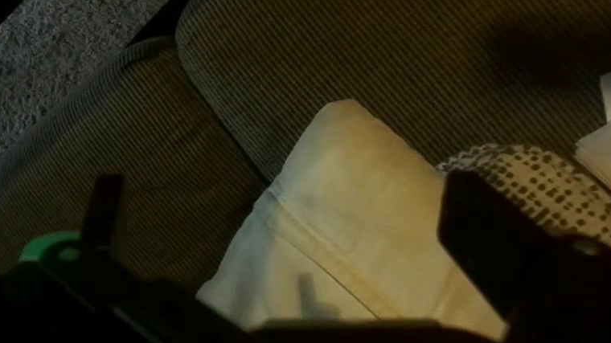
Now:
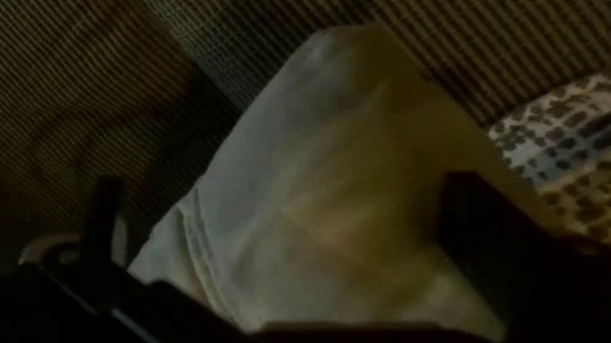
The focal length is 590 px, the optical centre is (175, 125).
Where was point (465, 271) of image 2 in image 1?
on the gripper
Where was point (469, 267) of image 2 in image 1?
on the gripper
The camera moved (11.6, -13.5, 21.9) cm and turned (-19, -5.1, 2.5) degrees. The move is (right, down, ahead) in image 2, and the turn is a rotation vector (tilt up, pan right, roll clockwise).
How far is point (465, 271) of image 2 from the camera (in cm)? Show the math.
Same point in image 1: it moves with the camera, so can't triangulate
Depth ≈ 14.9 cm
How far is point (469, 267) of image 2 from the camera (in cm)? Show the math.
Same point in image 1: it moves with the camera, so can't triangulate
Depth ≈ 14.5 cm
